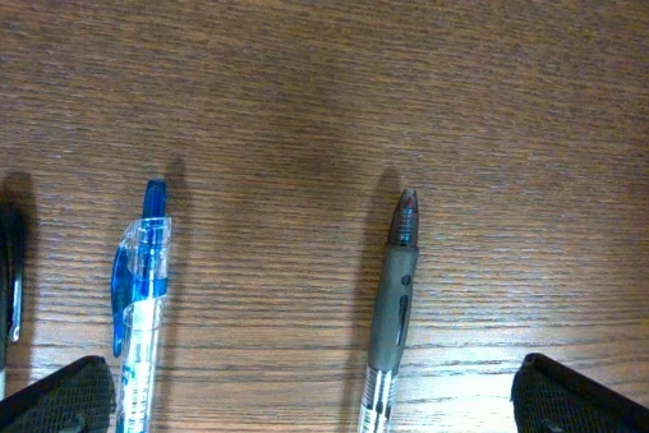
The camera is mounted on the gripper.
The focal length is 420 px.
Q1. Would a gripper moving from the blue pen at (141, 307) to the grey pen at (394, 307) need to go rightward in the frame?
A1. yes

Q2. If a detector's box slid from the blue pen at (141, 307) onto the grey pen at (394, 307) by mistake, did it slide right or left?
A2. right

